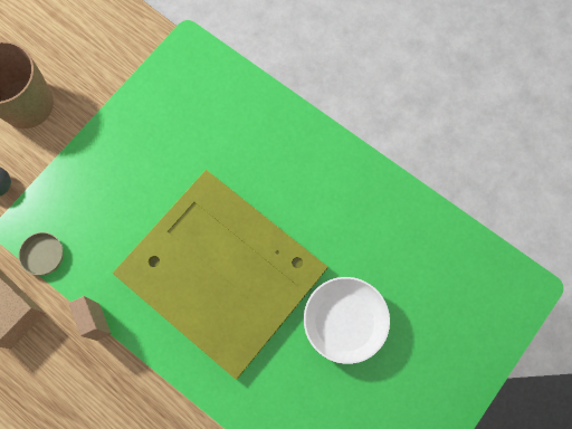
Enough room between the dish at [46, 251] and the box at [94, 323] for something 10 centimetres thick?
No.

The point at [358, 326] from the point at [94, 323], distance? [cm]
33

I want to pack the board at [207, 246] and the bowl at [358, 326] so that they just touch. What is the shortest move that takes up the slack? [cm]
1

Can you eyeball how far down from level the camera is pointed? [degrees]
75

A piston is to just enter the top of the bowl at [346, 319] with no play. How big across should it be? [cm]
11

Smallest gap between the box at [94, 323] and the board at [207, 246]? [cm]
4

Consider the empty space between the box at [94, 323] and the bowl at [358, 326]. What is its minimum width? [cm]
25

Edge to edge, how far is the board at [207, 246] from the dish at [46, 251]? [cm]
7

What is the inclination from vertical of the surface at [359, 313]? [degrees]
90

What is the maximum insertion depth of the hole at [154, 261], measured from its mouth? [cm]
1

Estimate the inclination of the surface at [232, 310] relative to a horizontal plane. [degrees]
0

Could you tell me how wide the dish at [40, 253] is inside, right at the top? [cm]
6

